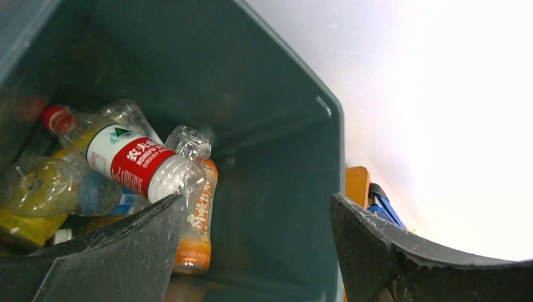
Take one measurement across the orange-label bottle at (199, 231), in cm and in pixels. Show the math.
True size ≈ 17.0 cm
Opposite edges: (189, 273), (215, 167)
Apparent size = √((215 - 189)² + (273 - 167)²) = 109 px
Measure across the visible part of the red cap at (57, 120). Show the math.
True size ≈ 3.6 cm
Opposite edges: (52, 131), (64, 108)
Apparent size = √((64 - 52)² + (131 - 108)²) = 26 px
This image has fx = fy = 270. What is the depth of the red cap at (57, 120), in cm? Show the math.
Depth = focal length · true size / apparent size = 270 · 3.6 / 26 = 37.4 cm
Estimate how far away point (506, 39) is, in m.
0.311
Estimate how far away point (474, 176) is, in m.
0.482
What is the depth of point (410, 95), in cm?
39.1
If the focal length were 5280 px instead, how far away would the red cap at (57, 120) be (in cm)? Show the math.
Depth = focal length · true size / apparent size = 5280 · 3.6 / 26 = 731.1 cm
